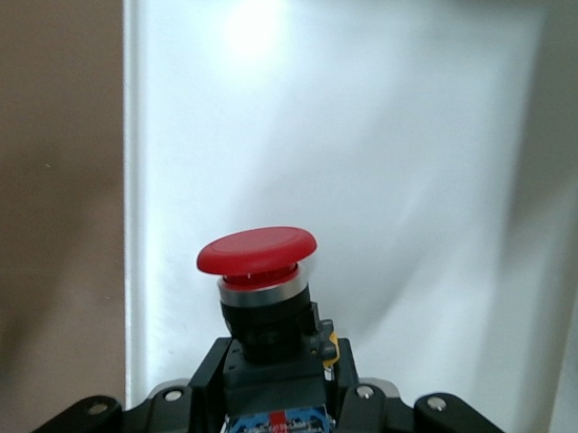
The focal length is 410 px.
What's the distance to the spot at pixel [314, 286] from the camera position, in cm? About 32.2 cm.
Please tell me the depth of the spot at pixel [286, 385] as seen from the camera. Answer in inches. Somewhere near 5.1 in.
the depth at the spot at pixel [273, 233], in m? It's roughly 0.156 m from the lens.
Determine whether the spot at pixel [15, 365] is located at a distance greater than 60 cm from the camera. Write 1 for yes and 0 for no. 0
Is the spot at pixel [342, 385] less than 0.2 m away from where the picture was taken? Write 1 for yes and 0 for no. 1
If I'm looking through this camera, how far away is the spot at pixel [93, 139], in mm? About 315 mm from the camera.
